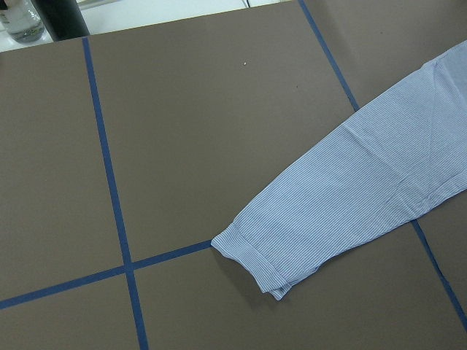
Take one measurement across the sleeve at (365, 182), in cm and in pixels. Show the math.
Real size ≈ 17.1 cm
Opposite edges: (331, 132), (396, 227)
Size in pixels = √((396 - 331)² + (227 - 132)²) = 115 px
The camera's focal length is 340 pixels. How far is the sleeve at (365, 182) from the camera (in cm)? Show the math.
Distance = focal length · real size / size in pixels = 340 · 17.1 / 115 = 50.6 cm
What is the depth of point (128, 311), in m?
0.420
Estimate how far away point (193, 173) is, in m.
0.496
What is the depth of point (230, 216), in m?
0.476
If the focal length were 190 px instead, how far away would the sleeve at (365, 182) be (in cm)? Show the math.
Distance = focal length · real size / size in pixels = 190 · 17.1 / 115 = 28.3 cm
